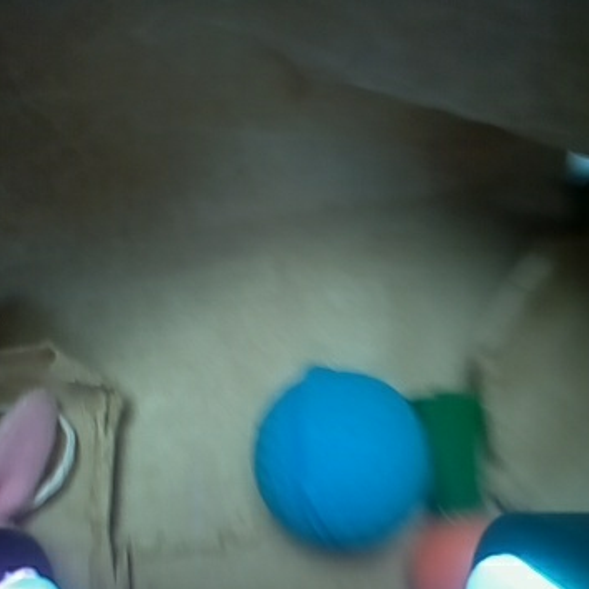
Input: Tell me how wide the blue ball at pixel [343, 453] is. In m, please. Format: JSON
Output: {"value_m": 0.037}
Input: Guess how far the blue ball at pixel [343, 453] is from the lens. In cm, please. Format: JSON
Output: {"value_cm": 11.3}
